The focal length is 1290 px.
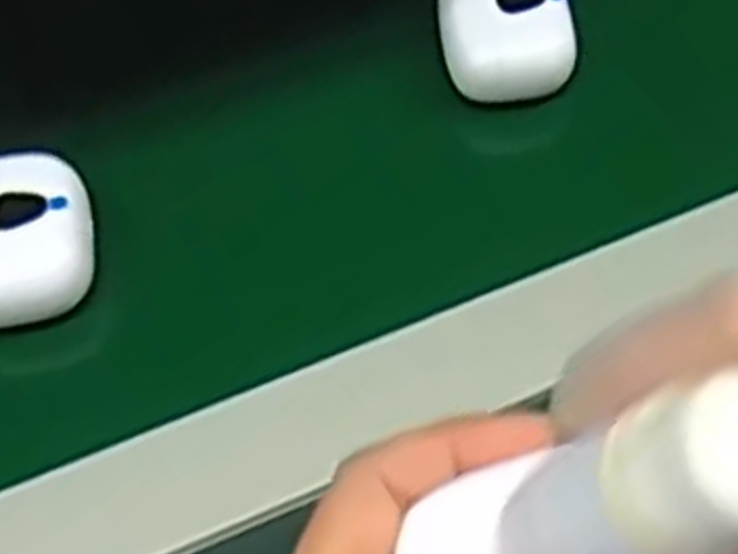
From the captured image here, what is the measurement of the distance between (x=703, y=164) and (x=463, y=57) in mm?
140

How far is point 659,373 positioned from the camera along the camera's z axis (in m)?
0.189

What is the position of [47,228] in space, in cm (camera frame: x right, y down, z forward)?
(-10.1, -1.5, 41.6)

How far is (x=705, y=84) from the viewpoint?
53.5cm

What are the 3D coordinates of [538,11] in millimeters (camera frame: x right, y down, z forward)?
(61, -95, 459)

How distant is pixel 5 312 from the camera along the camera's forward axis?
408 millimetres

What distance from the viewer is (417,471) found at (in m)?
0.240

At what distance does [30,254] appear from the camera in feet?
1.351

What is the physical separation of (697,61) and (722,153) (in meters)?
0.040

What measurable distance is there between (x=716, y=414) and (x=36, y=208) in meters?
0.289

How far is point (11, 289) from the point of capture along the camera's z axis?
1.337 feet

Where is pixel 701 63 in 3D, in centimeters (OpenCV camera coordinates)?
(14.0, -9.0, 53.3)

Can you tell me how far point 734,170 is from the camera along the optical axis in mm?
540

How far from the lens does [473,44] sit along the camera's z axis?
1.500 feet

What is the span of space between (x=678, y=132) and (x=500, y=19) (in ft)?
0.404

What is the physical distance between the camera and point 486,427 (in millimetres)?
243

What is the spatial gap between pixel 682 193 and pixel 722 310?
0.373 m

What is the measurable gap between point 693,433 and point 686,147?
0.386 metres

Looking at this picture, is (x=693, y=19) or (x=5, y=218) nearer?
(x=5, y=218)
